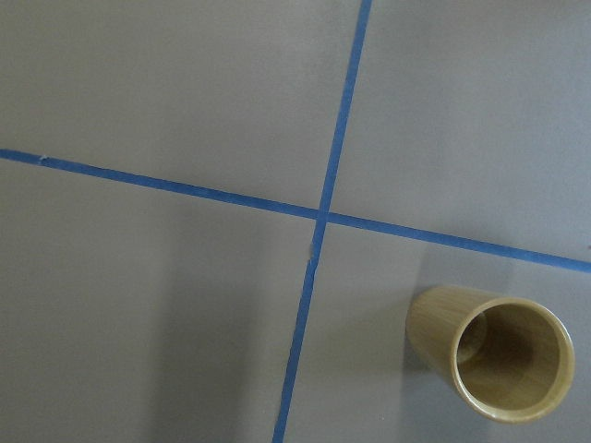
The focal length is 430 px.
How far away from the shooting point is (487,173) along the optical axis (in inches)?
16.58

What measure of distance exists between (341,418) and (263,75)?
345mm

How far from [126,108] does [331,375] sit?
0.33 meters

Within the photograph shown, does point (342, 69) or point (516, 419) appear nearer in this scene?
point (516, 419)

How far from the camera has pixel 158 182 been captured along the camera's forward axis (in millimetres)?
426

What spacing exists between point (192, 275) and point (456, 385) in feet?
0.83

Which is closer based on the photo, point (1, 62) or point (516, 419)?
point (516, 419)

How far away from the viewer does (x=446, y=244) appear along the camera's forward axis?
16.45 inches

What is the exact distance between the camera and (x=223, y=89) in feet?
1.41

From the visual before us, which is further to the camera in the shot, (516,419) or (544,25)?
(544,25)

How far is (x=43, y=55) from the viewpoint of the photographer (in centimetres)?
43.5

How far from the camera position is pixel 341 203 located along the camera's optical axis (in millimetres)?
422

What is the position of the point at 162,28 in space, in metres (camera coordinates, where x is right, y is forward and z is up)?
(-0.137, 0.435, 0.196)

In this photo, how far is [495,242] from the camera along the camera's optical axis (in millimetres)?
417

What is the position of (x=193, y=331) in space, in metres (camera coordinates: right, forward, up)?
(-0.100, 0.416, -0.109)

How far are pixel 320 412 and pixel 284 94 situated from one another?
1.027 ft

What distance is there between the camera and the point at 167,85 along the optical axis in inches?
16.98

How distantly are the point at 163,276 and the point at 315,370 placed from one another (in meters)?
0.17

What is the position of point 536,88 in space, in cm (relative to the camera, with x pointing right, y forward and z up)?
(23.9, 42.5, 13.2)

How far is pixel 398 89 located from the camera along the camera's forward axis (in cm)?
42.7

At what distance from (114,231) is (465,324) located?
32.9 centimetres
